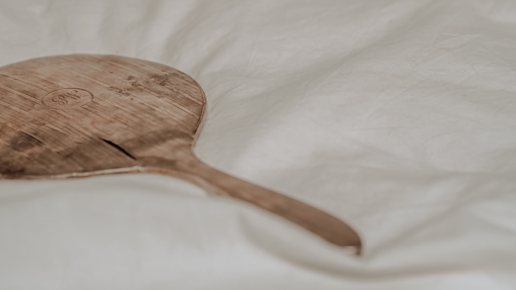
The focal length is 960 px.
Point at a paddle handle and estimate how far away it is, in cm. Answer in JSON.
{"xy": [265, 200], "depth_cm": 40.7}
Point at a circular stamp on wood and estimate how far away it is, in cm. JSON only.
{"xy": [67, 98], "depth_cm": 50.8}
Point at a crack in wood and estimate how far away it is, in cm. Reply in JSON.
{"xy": [118, 148], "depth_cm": 45.5}
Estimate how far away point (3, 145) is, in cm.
46.4
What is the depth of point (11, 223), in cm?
41.7
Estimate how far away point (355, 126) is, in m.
0.48
